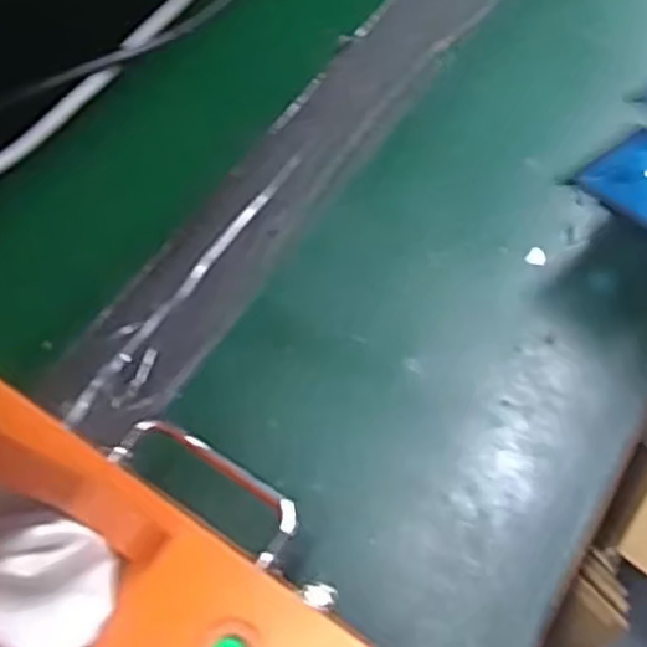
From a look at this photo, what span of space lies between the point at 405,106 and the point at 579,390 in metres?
0.255

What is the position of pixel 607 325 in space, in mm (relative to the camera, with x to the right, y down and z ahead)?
(194, 3, 517)

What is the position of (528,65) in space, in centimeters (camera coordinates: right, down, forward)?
(16.7, -21.1, 59.9)

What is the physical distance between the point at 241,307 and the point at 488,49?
290 millimetres

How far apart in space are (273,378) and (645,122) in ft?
0.961

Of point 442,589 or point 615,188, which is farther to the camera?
point 442,589

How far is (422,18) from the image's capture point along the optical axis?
0.630 metres

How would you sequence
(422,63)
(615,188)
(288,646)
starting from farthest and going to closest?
(422,63), (615,188), (288,646)

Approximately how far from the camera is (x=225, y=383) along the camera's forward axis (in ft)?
1.765

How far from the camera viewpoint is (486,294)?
0.532 meters

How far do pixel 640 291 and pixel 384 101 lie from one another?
0.803 feet

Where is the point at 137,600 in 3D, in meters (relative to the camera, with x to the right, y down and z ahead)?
(-0.074, 0.113, 0.375)

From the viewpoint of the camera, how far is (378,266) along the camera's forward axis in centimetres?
55.0

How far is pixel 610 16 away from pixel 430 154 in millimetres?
217

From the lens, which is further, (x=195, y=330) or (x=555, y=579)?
(x=195, y=330)

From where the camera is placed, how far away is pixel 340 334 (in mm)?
540

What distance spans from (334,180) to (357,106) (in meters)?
0.070

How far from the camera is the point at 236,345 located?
549mm

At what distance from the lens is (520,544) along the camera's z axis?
0.474 meters

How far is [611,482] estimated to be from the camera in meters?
0.477

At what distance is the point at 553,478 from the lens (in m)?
0.484

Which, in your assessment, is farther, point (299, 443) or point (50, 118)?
point (299, 443)

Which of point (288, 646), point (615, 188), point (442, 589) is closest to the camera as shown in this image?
point (288, 646)
